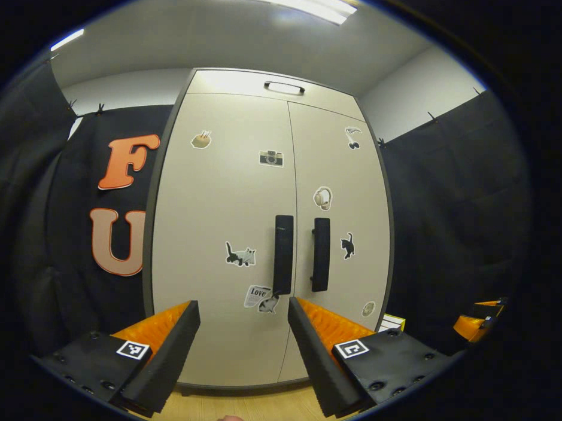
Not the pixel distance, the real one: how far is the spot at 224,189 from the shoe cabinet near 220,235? Approximately 9.8 cm.
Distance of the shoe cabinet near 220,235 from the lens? It's about 32.9 cm away.
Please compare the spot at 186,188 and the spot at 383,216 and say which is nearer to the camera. The spot at 186,188.
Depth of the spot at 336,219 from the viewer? 40.4 cm from the camera.
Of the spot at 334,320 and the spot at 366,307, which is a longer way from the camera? The spot at 366,307 sits farther back.
